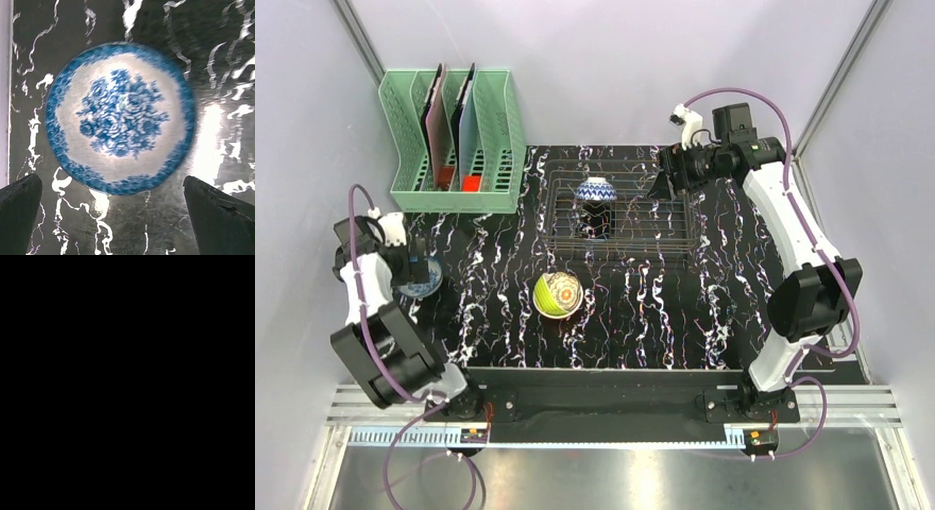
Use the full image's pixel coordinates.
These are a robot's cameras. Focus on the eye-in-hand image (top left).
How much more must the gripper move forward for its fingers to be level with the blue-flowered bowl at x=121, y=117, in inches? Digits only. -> 3.5
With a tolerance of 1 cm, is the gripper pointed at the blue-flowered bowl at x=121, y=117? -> no
